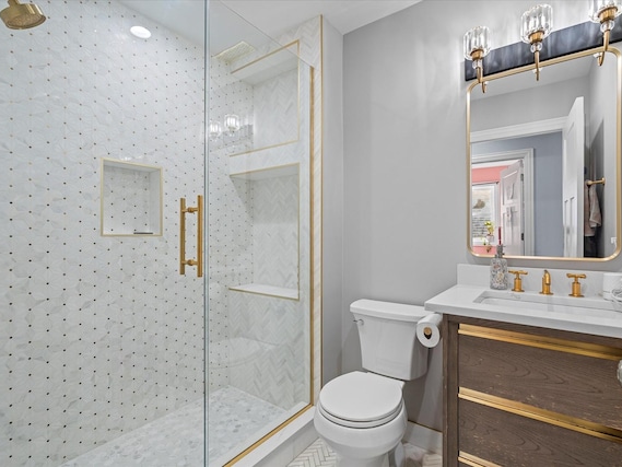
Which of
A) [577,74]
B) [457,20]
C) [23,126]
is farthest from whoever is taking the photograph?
[457,20]

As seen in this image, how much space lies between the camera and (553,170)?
1.56 metres

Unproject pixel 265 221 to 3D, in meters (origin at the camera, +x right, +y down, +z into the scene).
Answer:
(-0.25, -0.07, 1.93)

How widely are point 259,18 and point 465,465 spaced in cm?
246

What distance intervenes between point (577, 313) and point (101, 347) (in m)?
1.94

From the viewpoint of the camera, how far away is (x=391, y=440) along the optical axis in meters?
1.39

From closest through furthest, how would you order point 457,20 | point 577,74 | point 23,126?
1. point 23,126
2. point 577,74
3. point 457,20

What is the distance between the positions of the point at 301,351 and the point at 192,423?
2.26 feet

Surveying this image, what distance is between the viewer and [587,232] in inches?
58.3

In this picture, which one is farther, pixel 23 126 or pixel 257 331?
pixel 257 331

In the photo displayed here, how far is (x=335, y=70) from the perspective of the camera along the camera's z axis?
220 cm

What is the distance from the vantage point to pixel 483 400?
1276 mm

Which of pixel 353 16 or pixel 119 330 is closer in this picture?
pixel 119 330

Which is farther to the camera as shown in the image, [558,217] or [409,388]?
[409,388]

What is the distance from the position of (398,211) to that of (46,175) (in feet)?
5.49

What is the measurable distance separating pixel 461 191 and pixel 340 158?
792 millimetres

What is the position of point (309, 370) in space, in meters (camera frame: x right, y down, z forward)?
(-0.01, 0.84, 2.12)

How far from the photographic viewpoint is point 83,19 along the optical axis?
55.6 inches

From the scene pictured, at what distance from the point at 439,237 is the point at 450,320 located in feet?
2.13

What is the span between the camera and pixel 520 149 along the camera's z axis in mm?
1647

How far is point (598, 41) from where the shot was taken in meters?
1.45

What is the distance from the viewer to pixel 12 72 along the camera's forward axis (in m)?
1.23

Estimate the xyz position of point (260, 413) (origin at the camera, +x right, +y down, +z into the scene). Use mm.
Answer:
(-268, 964, 1853)
